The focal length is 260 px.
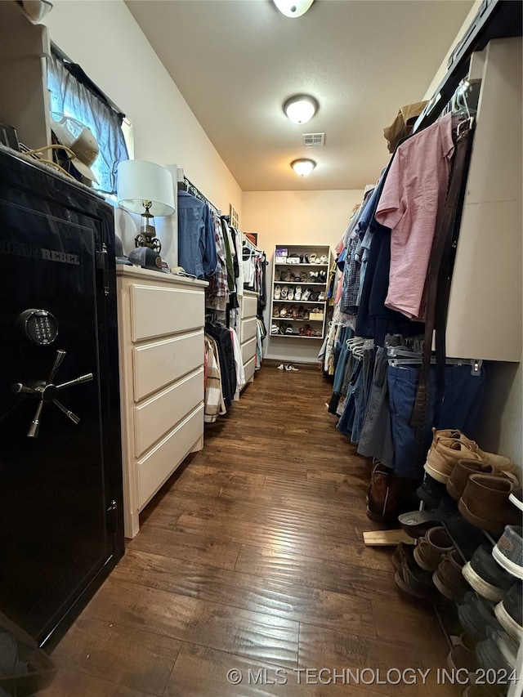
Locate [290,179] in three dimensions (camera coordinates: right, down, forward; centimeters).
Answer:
(41, -241, 375)

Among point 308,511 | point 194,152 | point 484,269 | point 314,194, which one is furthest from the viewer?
point 314,194

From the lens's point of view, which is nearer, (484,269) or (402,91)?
(484,269)

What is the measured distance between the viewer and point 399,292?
3.32 feet

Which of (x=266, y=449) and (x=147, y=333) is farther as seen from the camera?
(x=266, y=449)

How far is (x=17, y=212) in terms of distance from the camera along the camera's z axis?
61 centimetres

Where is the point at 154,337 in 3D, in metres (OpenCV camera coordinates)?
(-0.47, -0.05, 1.16)

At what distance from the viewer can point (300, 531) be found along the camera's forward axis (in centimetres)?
122

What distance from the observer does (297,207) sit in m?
4.18

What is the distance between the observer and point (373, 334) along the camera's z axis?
129 cm

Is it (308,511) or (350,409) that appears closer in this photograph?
(308,511)

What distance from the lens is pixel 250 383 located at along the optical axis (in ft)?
11.0

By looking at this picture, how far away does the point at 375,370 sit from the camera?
1.16 metres

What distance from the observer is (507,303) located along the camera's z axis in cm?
88

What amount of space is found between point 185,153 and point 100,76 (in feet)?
3.39

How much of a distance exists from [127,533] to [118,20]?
9.08ft

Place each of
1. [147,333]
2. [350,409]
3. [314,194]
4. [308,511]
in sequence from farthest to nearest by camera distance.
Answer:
[314,194] → [350,409] → [308,511] → [147,333]

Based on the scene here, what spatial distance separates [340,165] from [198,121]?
175 cm

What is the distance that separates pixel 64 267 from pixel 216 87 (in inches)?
95.4

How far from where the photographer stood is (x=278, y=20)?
163 centimetres

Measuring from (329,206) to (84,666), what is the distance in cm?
481

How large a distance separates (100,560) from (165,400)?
62cm

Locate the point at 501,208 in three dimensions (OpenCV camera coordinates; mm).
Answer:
(770, -449, 844)
